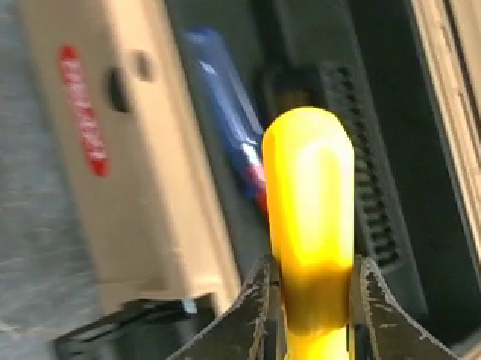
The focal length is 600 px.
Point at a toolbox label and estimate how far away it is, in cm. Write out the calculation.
Location: (70, 67)
Edges: (64, 45), (103, 175)
Size in the image = sqrt((103 - 64)**2 + (175 - 45)**2) = 136 px
Physical size ~ 7.7 cm
Depth = focal length * physical size / size in the image = 600 * 7.7 / 136 = 34.0 cm
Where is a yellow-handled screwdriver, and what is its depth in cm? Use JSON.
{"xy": [310, 181], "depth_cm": 11.9}
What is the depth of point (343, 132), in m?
0.121
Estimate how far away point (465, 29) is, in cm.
42.6
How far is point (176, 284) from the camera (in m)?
0.262
